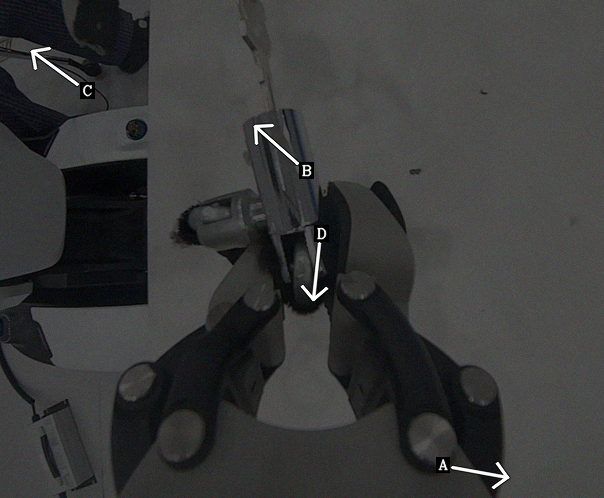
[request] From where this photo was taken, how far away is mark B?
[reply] Roughly 3.6 inches.
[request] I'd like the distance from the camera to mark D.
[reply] Roughly 3.6 inches.
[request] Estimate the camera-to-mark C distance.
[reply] Roughly 48.6 inches.
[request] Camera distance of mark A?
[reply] Roughly 10.8 inches.
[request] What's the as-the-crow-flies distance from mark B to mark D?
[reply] Roughly 2.0 inches.
